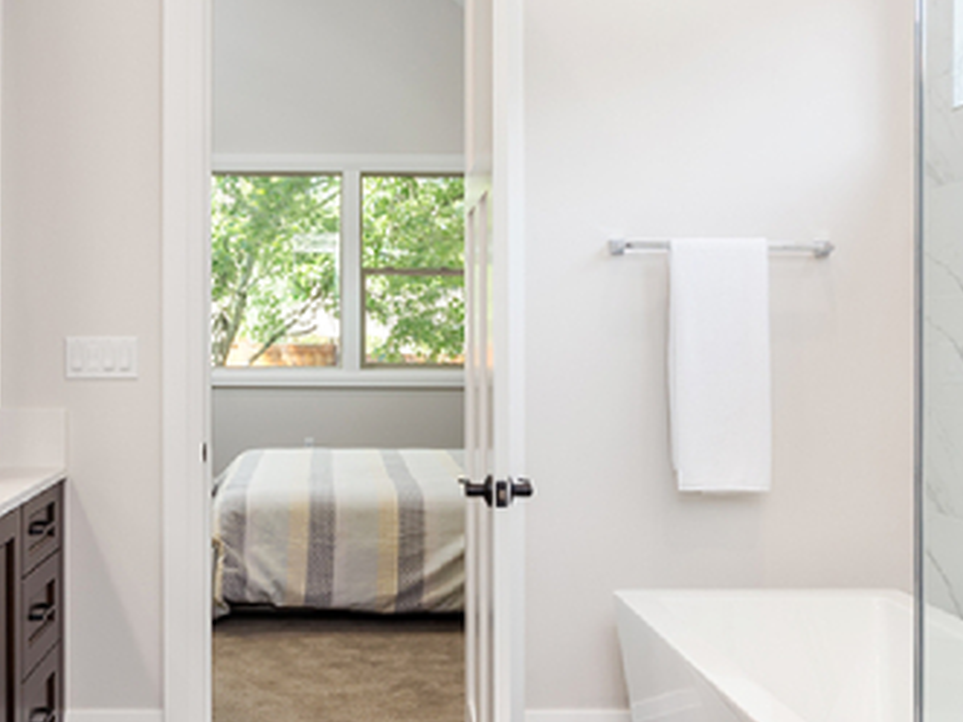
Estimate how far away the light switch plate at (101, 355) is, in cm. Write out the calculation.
Opposite edges: (63, 358), (138, 358)
True size ≈ 18.7 cm
Size in the image = 138 − 63 = 75 px
Focal length ≈ 1080 px
Depth = focal length × true size / size in the image = 1080 × 18.7 / 75 = 269.3 cm
